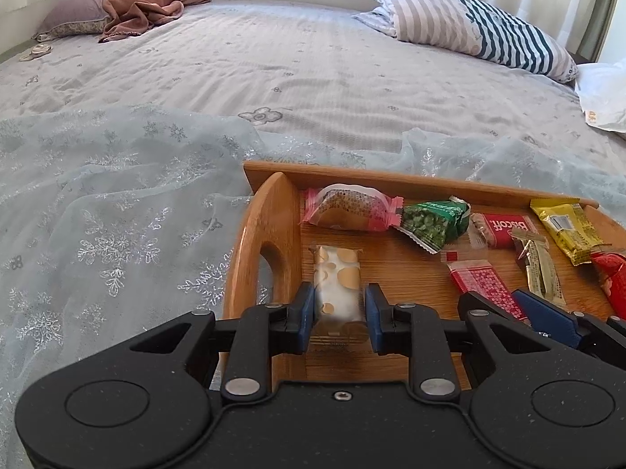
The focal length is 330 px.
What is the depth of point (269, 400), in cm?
5.6
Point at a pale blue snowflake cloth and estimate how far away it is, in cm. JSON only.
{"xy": [99, 205], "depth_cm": 19.1}
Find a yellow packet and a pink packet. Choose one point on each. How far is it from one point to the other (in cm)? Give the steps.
Yellow packet: pixel (567, 230), depth ≈ 25.6 cm
Pink packet: pixel (349, 210), depth ≈ 21.0 cm
Difference across the image ≈ 20.3 cm
Depth difference = 25.6 - 21.0 = 4.6 cm
Distance = √(difference across the image² + depth difference²) = √(20.3² + 4.6²) = 20.8 cm
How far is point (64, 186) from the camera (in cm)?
19.8
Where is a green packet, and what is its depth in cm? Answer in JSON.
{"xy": [434, 221], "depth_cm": 21.8}
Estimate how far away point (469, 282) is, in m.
0.198
